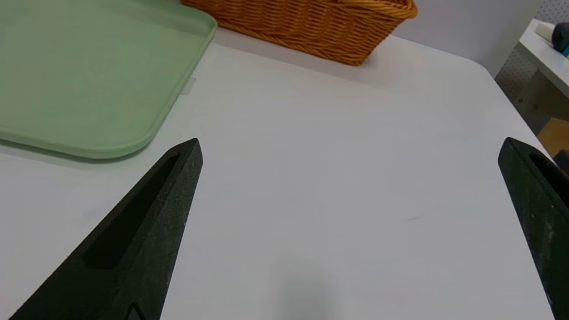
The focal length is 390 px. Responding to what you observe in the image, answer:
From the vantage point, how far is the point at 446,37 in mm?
601

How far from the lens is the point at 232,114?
0.34m

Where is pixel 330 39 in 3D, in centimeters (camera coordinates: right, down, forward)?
(5.3, -13.9, 45.0)

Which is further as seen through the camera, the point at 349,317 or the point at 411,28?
the point at 411,28

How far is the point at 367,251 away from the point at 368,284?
2.6cm

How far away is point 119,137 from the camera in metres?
0.28

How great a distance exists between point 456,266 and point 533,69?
0.88 metres

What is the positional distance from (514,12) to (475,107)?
8.51 inches

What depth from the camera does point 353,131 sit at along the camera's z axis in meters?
0.36

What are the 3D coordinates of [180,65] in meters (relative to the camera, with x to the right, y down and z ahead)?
(-0.096, -0.089, 0.375)

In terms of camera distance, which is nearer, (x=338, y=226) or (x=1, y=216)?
(x=1, y=216)

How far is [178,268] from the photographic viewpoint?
0.21 meters

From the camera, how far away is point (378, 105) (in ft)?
1.35

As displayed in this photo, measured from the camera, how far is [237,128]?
1.058 ft

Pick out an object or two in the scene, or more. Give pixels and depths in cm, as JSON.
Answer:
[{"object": "basket wall", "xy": [288, 2], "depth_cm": 42.0}]

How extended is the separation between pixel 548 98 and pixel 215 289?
921 mm

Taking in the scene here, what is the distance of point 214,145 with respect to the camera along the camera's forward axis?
0.30 metres

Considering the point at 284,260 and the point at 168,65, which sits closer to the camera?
the point at 284,260
